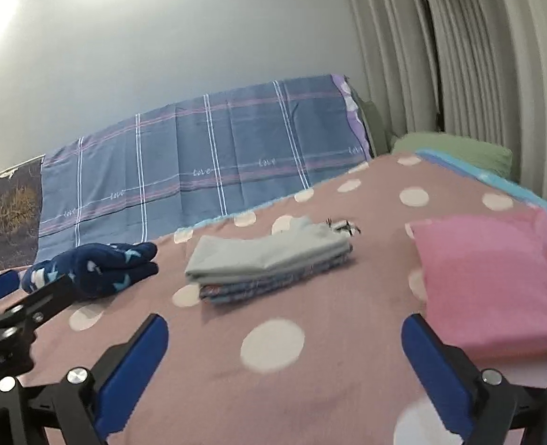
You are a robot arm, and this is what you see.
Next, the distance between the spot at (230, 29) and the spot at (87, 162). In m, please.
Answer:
0.89
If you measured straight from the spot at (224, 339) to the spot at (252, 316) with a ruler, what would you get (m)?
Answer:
0.05
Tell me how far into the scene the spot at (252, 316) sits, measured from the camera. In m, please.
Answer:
0.34
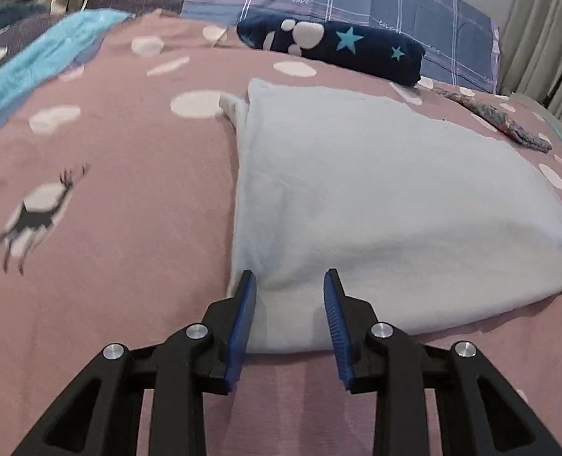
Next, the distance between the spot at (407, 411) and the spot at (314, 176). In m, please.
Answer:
0.16
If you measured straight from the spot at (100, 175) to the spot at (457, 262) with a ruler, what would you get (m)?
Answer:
0.25
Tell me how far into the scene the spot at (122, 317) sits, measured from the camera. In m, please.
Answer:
0.11
